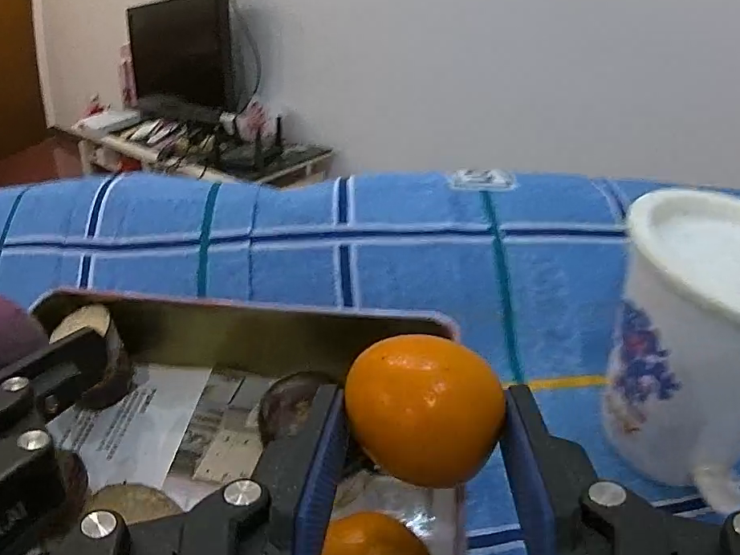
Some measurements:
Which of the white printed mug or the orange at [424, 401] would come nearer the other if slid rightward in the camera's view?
the orange
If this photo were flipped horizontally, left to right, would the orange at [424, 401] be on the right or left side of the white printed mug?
right
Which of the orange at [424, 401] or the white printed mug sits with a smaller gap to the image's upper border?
the white printed mug
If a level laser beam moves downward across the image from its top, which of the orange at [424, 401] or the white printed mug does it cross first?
the white printed mug
